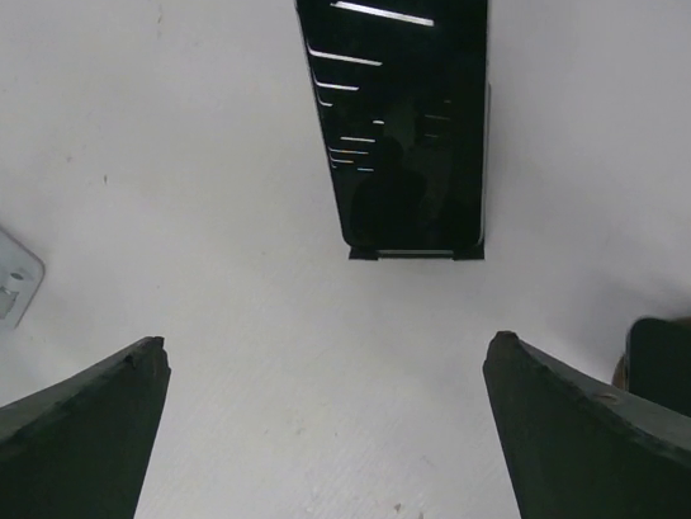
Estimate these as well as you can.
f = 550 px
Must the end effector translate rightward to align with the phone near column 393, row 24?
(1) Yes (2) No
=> 1
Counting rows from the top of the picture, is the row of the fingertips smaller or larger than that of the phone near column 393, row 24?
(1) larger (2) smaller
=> 1
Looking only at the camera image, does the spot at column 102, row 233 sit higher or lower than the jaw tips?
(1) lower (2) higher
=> 2
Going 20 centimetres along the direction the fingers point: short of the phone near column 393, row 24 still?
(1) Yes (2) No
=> 2
